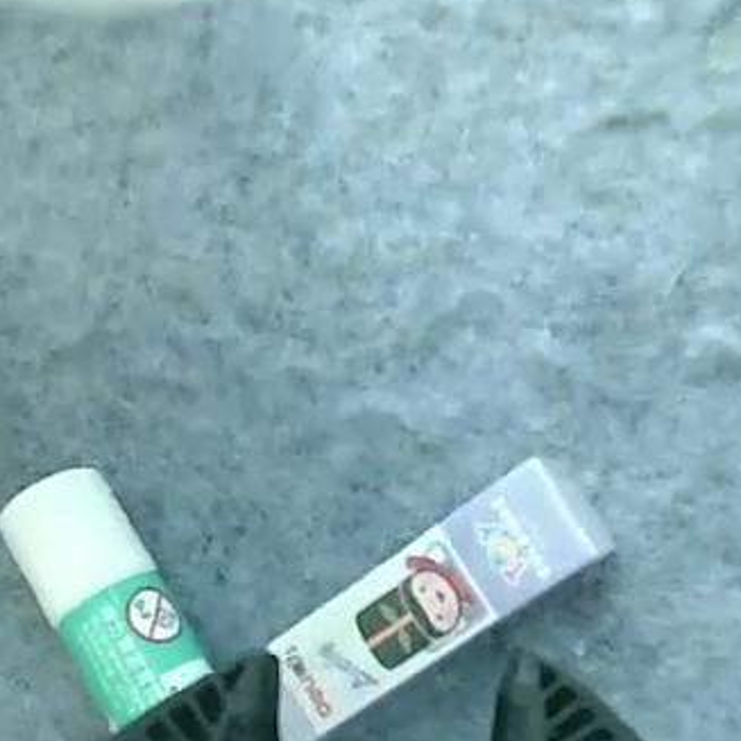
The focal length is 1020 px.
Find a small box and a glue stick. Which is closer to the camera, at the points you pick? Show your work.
Small box: pixel (531, 531), depth ≈ 13.9 cm
Glue stick: pixel (96, 583), depth ≈ 16.7 cm
Compare the depths: 13.9 < 16.7
Closer: small box
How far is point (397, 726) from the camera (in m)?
0.164
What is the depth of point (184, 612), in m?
0.180
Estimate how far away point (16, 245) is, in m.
0.195
